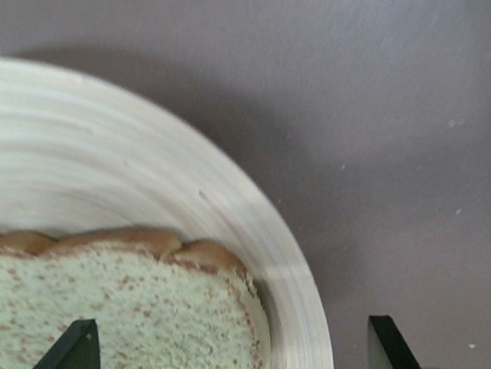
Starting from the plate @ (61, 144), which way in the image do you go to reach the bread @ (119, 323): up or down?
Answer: down
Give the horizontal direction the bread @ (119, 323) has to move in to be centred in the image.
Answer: right
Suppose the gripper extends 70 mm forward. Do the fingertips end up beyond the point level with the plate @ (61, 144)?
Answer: yes
